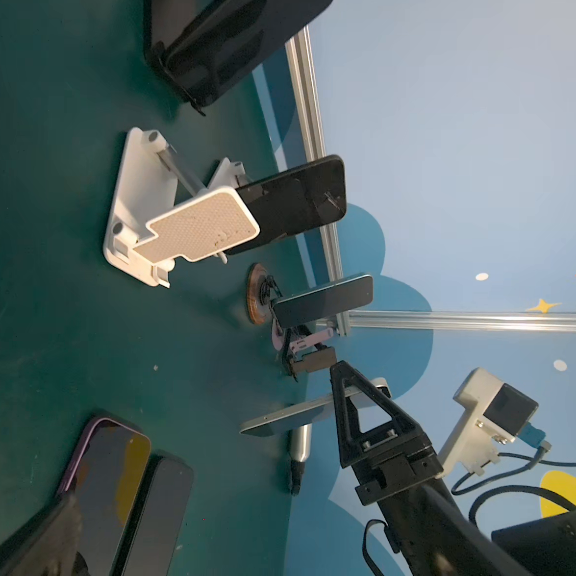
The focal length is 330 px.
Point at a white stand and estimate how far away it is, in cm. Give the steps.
Location: (156, 231)
Edge pixels: (113, 199), (258, 231)
Span in the image = sqrt((258 - 113)**2 + (231 - 199)**2) = 148 px
True span ~ 11.0 cm
Distance from the camera = focal length * true span / span in the image = 330 * 11.0 / 148 = 24.5 cm
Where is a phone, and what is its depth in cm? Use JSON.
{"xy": [296, 201], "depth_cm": 33.2}
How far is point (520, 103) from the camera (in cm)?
48.8
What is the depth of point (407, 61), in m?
0.474
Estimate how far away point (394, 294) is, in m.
0.920
